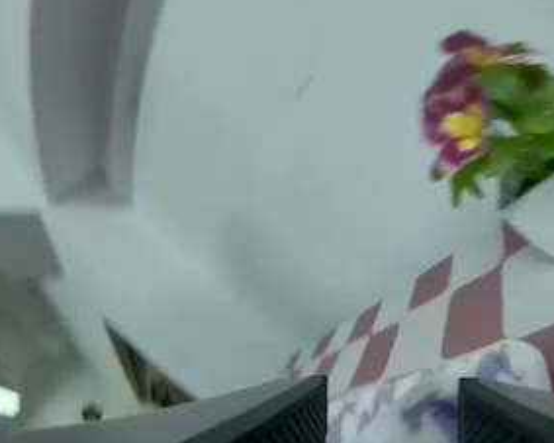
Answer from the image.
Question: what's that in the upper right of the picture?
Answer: purple and yellow flowers with green leaves

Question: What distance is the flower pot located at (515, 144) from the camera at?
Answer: 10.8 centimetres

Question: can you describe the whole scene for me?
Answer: a gripper is over a surface with a checkered pattern, with a white and purple patterned item near its fingers. a pale wall rises behind it, and the left side is blurry with what looks like more of the room. the view is tilted.

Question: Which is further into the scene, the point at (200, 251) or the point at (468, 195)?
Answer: the point at (200, 251)

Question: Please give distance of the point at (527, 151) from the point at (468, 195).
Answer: 23.1 centimetres

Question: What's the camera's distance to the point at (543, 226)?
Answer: 12.4 centimetres

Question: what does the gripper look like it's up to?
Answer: maybe reaching toward something patterned on the table

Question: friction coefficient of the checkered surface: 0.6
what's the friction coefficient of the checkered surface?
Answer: 0.6

